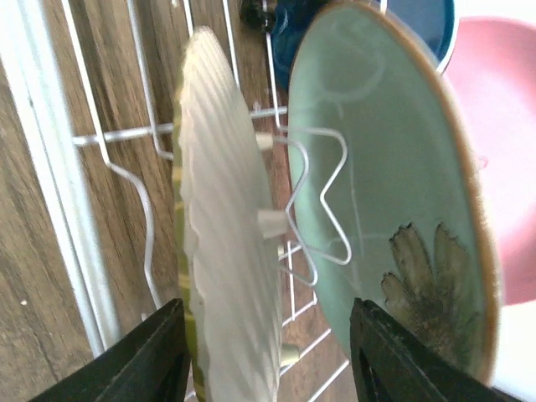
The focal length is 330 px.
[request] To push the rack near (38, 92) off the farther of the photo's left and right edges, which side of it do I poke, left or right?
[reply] left
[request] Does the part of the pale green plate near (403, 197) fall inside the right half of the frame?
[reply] yes
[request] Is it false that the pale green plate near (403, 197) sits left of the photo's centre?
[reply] yes
